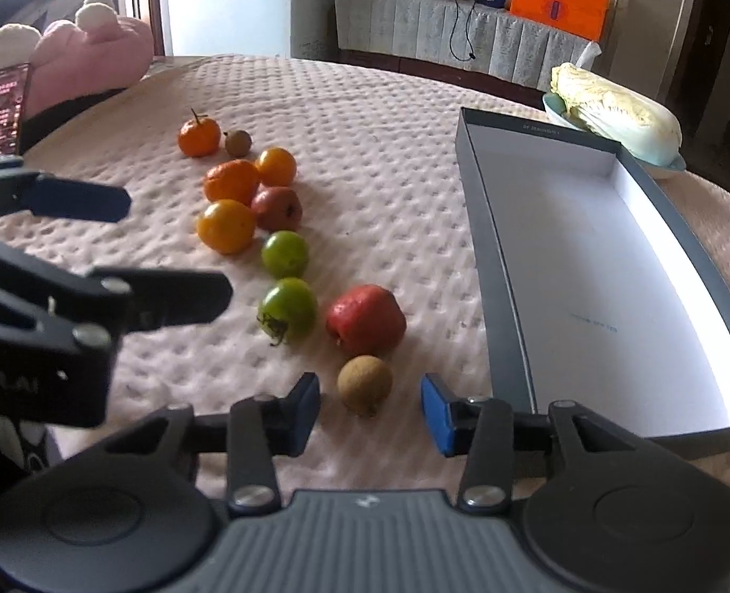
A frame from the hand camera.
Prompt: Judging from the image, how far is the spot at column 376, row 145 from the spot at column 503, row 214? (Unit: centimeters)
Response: 13.8 cm

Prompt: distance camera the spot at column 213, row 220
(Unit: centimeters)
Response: 21.5 cm

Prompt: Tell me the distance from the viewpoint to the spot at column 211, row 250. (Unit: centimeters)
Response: 23.3 cm

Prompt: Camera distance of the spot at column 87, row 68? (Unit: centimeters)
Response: 35.6 cm

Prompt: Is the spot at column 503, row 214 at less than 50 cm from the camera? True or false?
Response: true

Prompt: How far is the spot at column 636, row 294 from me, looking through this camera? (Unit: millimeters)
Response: 224 mm

